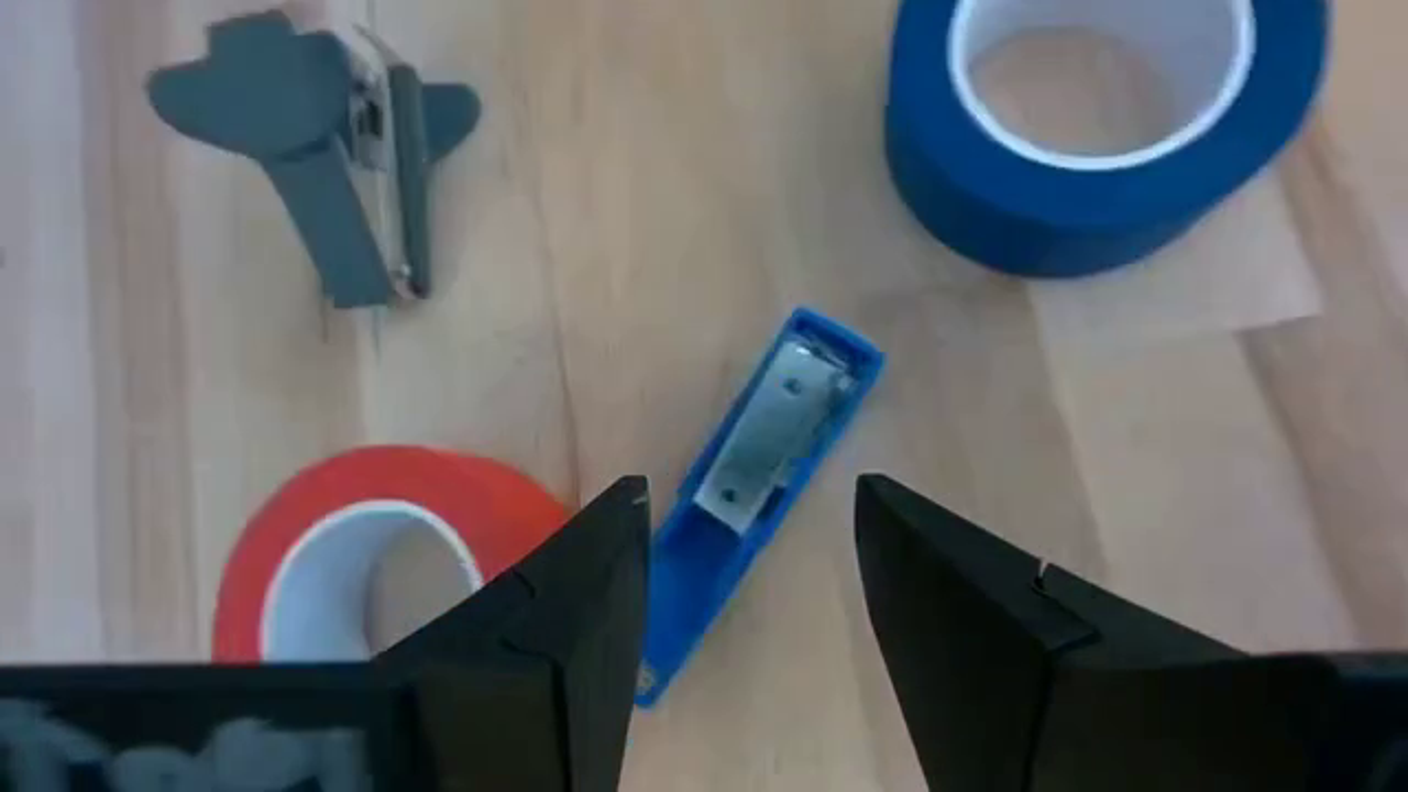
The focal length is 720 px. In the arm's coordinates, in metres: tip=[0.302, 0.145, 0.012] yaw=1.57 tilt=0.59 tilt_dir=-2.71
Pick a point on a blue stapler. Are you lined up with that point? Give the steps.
Blue stapler: pixel (815, 377)
Spot straight below the gripper: (788, 514)
Error right in the image ≈ 0.006 m
Error up in the image ≈ 0.024 m
Image right, in the arm's axes = (cos(yaw), sin(yaw)) = (cos(1.57), sin(1.57)) = (0.001, 1.000)
Image up, in the arm's axes = (-sin(yaw), cos(yaw)) = (-1.000, 0.001)
Move = error right * image right + error up * image up = 0.006 * (0.001, 1.000) + 0.024 * (-1.000, 0.001) = (-0.024, 0.006) m
New position = tip + move = (0.302, 0.145) + (-0.024, 0.006) = (0.278, 0.151) m
Length of the move = sqrt((-0.024)^2 + 0.006^2) = 0.025 m
Lined up (within 0.02 m)? 0.025 >= 0.02, so no
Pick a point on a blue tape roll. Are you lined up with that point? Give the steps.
Blue tape roll: pixel (1039, 218)
Spot straight below the gripper: (788, 514)
Error right in the image ≈ 0.041 m
Error up in the image ≈ 0.043 m
Image right, in the arm's axes = (cos(yaw), sin(yaw)) = (cos(1.57), sin(1.57)) = (0.001, 1.000)
Image up, in the arm's axes = (-sin(yaw), cos(yaw)) = (-1.000, 0.001)
Move = error right * image right + error up * image up = 0.041 * (0.001, 1.000) + 0.043 * (-1.000, 0.001) = (-0.043, 0.041) m
New position = tip + move = (0.302, 0.145) + (-0.043, 0.041) = (0.259, 0.186) m
Length of the move = sqrt((-0.043)^2 + 0.041^2) = 0.059 m
Lined up (within 0.02 m)? 0.059 >= 0.02, so no
